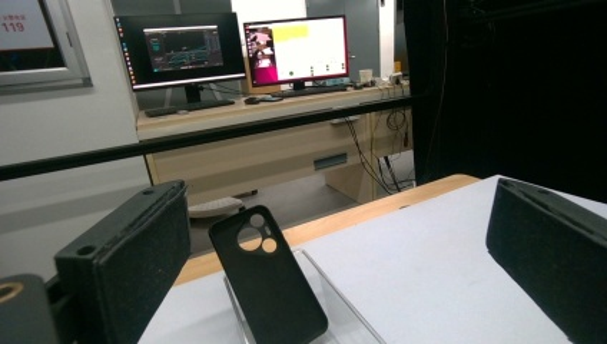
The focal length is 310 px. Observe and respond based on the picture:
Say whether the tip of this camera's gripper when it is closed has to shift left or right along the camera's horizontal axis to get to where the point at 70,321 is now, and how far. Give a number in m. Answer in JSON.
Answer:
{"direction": "left", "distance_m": 0.050}

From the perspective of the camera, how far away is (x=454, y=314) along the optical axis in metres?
0.355

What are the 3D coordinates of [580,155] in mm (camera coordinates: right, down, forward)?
(963, -57, 1075)

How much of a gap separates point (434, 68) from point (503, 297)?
1303mm

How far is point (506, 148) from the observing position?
1.335 meters

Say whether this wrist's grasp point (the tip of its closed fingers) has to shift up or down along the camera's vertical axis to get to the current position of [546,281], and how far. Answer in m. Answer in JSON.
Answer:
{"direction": "down", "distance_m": 0.018}

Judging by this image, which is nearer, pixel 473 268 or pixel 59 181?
pixel 473 268

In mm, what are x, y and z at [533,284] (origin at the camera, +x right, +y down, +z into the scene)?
(57, 28, 76)

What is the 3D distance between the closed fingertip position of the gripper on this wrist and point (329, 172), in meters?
2.230

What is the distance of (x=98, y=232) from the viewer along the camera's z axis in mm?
61

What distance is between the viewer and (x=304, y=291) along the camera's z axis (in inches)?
13.90

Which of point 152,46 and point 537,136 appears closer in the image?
point 537,136

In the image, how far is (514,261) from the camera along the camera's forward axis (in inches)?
3.21

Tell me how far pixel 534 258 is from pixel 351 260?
0.414m

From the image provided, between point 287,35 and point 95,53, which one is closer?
point 95,53

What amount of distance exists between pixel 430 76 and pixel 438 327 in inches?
54.26

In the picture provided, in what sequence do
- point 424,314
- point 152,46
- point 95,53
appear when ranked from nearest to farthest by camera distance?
point 424,314 < point 95,53 < point 152,46

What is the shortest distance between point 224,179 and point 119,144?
473 millimetres

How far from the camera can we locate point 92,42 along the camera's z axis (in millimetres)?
1139

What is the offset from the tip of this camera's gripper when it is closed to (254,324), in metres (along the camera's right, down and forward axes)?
(-0.063, 0.153, 0.212)

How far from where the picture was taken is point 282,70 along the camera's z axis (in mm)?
1865

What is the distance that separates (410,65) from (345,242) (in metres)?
1.242

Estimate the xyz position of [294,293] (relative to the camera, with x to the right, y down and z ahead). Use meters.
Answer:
(-0.012, 0.137, 0.351)

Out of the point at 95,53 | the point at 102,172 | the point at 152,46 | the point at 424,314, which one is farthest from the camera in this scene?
the point at 152,46

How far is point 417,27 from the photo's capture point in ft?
4.683

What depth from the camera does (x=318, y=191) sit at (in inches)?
91.66

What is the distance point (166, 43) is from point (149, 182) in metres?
0.759
